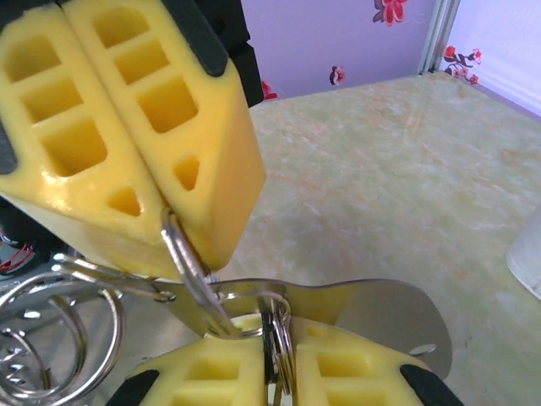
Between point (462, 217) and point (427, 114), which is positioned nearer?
point (462, 217)

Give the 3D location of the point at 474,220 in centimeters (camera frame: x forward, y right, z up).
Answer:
(38.9, 24.0, -2.0)

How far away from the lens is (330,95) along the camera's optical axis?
64.2 cm

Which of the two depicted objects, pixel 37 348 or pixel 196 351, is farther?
pixel 37 348

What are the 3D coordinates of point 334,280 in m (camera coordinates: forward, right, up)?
(0.336, 0.063, -0.078)

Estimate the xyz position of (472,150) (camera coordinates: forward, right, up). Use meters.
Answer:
(0.492, 0.301, 0.081)

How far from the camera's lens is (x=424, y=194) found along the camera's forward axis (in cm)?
42.4

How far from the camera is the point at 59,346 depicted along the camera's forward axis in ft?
0.975

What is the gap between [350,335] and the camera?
77mm

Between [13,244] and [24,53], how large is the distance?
15.35 inches

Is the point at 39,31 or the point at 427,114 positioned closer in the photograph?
the point at 39,31

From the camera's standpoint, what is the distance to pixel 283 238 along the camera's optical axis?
1.244ft

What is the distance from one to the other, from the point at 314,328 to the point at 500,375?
27.6cm

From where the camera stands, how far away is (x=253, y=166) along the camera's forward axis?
7.6 centimetres

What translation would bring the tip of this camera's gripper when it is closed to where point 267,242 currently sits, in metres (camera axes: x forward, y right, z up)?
(0.283, -0.008, -0.008)

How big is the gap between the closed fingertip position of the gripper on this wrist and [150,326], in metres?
0.255

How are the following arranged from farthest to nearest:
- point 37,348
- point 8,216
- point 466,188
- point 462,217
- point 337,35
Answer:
point 337,35 → point 466,188 → point 462,217 → point 8,216 → point 37,348

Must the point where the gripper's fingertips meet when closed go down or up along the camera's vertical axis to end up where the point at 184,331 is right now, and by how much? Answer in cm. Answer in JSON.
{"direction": "down", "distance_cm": 8.1}

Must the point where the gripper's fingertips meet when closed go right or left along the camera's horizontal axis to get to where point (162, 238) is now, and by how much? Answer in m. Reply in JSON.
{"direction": "left", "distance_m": 0.020}

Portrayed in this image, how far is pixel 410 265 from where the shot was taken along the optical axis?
0.346 metres

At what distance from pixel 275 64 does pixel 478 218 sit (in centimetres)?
48.6

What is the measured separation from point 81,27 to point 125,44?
0.011 meters

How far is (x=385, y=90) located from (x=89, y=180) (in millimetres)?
677

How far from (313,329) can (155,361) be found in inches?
1.46

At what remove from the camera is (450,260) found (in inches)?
13.71

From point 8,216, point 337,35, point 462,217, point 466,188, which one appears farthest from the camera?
point 337,35

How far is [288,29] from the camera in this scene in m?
0.642
